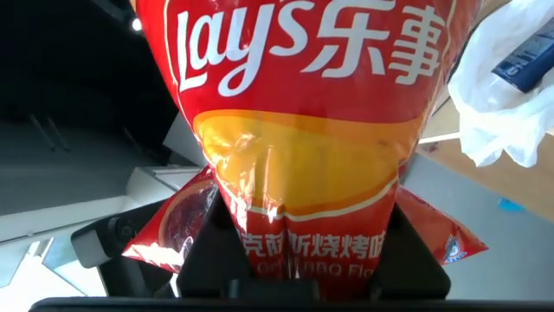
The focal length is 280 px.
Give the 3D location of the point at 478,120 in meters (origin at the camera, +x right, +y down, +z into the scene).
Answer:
(0.260, -0.046, 0.353)

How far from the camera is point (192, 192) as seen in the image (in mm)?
103

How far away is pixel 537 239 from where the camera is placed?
1363 mm

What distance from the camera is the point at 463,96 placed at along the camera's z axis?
16.99 inches

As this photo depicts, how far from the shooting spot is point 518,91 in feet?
1.30

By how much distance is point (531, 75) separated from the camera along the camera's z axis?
1.232ft

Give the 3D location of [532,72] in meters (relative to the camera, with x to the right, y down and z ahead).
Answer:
(0.350, -0.115, 0.374)

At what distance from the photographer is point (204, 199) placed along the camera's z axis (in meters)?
0.10

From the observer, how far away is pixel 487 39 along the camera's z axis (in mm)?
468

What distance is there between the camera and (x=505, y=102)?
409 mm

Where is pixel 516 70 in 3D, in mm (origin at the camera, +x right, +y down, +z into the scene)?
(339, -121, 387)

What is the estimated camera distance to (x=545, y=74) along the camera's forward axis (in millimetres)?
369

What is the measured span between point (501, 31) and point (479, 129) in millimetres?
247
